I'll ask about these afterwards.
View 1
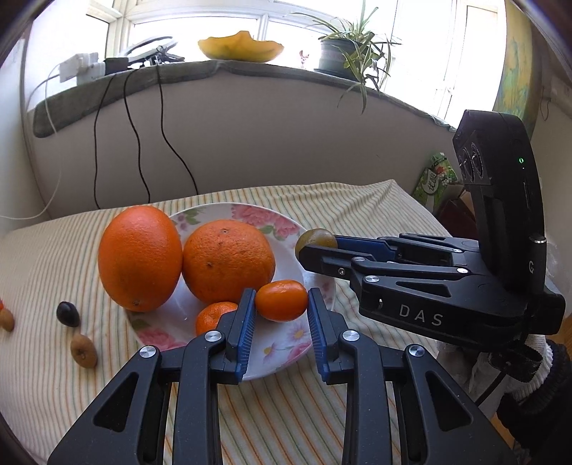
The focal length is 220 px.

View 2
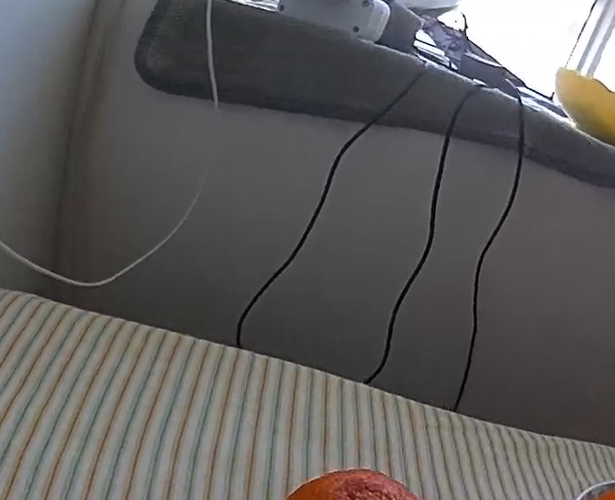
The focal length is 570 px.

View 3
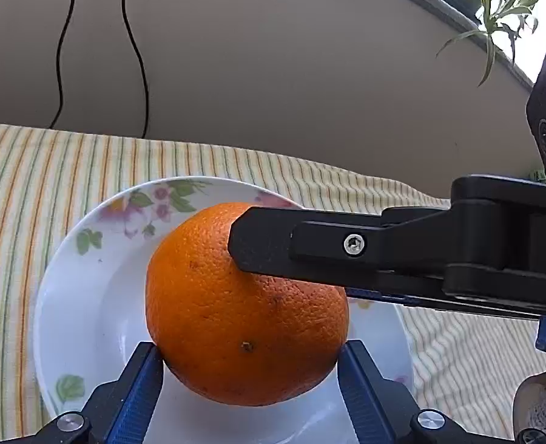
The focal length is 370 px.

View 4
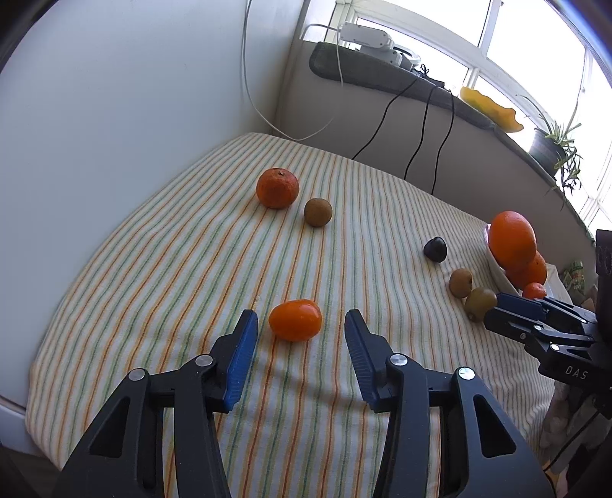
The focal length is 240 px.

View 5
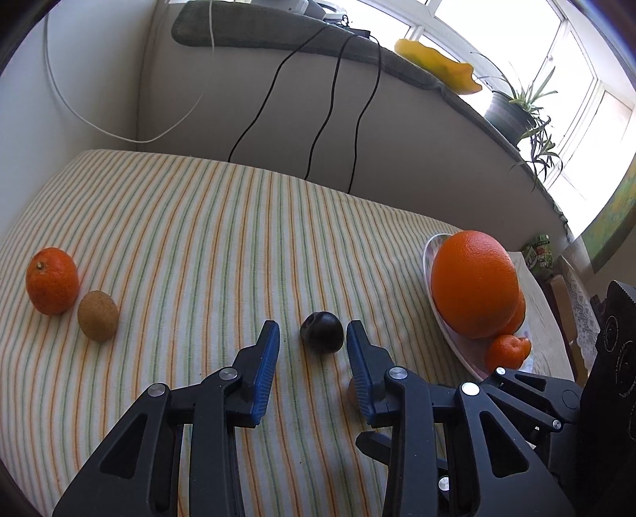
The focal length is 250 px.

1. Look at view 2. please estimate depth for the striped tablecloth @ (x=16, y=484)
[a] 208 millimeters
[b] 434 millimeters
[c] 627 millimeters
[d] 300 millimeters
a
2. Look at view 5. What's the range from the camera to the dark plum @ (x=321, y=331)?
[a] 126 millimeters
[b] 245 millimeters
a
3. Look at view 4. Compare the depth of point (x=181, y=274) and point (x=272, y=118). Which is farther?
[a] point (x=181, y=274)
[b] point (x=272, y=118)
b
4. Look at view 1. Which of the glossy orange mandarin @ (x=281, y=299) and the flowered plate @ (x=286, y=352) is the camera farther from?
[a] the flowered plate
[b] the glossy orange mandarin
a
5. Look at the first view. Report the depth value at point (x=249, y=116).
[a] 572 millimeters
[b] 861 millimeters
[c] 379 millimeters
c
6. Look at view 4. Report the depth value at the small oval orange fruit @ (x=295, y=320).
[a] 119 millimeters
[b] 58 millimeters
a
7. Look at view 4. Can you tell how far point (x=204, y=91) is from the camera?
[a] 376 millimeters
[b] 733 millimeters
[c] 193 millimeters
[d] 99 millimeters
c
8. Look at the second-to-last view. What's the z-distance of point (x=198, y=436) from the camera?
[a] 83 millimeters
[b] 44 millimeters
b
